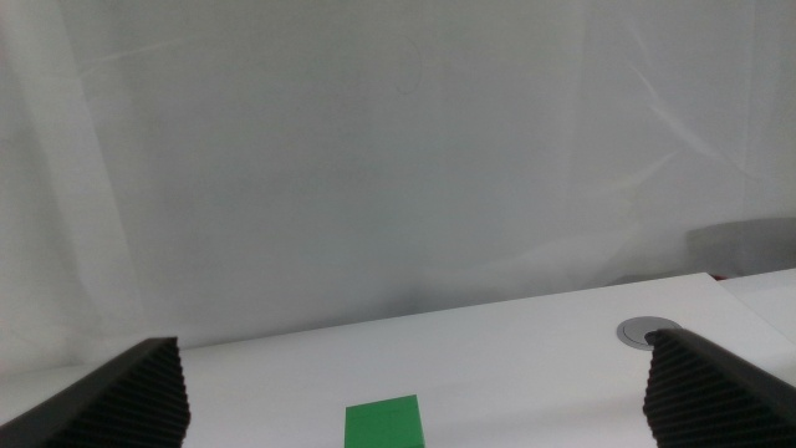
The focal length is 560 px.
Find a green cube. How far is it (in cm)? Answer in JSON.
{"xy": [384, 422], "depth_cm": 37.8}
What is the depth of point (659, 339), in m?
0.116
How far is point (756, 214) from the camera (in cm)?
64.9
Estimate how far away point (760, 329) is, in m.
0.496
